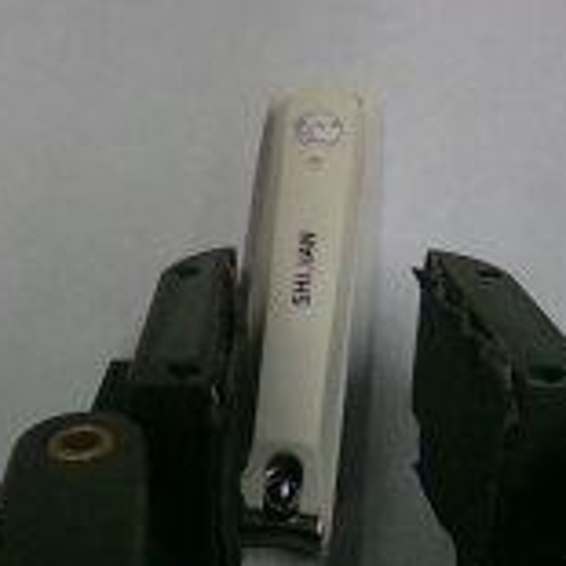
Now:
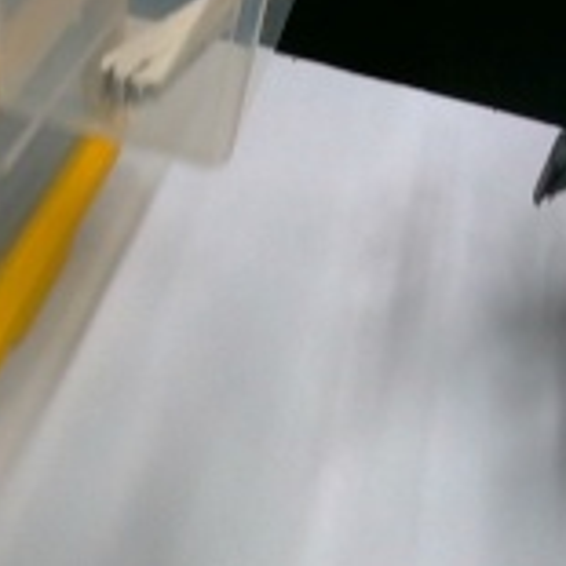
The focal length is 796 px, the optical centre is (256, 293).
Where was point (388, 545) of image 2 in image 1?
out of view
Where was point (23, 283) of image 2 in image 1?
out of view
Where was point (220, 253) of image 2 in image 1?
out of view
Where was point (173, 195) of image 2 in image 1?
out of view
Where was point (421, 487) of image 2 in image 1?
out of view
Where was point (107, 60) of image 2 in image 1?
out of view
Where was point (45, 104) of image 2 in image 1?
out of view
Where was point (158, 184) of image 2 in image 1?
out of view
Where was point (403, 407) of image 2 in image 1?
out of view
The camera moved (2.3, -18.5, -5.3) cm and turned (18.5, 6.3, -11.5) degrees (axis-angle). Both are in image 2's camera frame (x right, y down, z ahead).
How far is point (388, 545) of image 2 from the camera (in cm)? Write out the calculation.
Match in image 1: out of view, so can't triangulate
Depth by eye ~ 29.3 cm
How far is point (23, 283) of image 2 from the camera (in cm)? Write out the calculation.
Match in image 1: out of view, so can't triangulate
Depth by eye ~ 31.8 cm
